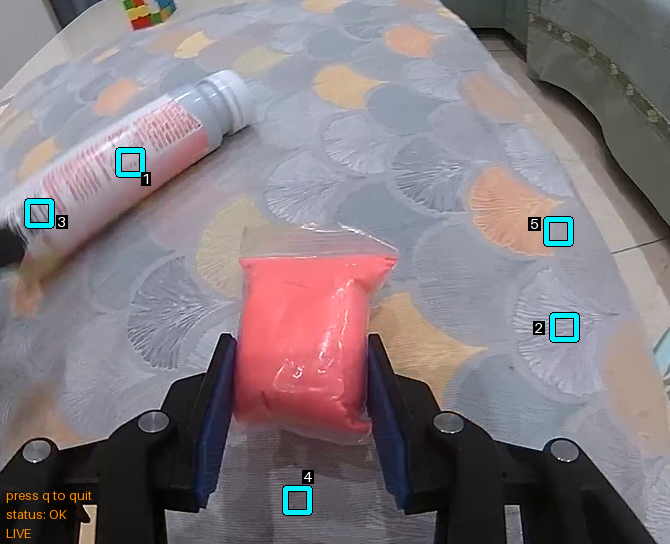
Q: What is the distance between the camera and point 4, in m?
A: I'd say 0.118 m.
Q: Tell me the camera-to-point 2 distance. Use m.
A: Roughly 0.141 m from the viewpoint.
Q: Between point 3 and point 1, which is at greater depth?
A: Farther: point 1
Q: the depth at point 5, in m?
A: Estimated at 0.167 m.
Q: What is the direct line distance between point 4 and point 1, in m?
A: About 0.183 m, straight-line.
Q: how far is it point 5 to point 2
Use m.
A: Roughly 0.051 m in a straight line.
